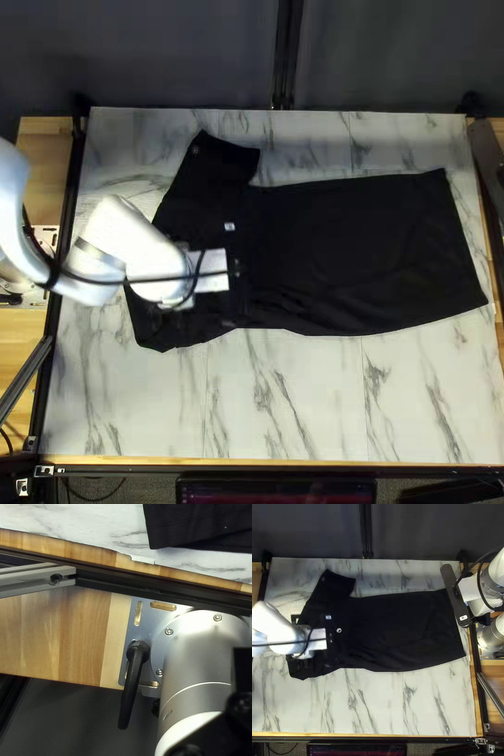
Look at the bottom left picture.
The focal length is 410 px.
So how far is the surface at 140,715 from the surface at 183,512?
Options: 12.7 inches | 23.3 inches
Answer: 23.3 inches
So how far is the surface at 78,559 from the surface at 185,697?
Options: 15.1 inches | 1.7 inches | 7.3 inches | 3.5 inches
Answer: 7.3 inches
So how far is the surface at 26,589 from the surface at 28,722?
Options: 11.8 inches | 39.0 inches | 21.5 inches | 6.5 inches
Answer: 21.5 inches
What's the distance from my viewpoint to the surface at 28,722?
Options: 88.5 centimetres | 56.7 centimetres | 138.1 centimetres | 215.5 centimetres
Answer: 88.5 centimetres
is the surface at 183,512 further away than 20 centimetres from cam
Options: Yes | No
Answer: Yes
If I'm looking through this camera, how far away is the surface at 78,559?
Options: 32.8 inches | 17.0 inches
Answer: 17.0 inches
